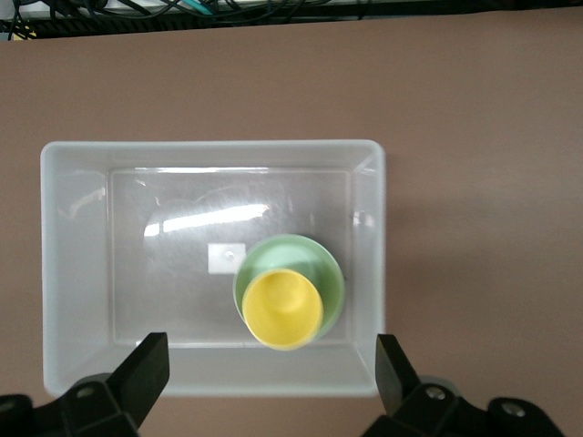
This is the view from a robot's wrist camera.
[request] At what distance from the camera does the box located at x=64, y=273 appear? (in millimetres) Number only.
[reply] 348
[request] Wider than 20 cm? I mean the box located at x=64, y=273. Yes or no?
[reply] yes
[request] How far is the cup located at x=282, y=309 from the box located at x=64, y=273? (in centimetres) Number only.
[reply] 22
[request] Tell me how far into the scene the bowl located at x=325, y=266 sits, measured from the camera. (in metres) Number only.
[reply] 0.38
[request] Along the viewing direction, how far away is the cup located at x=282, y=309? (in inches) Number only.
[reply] 14
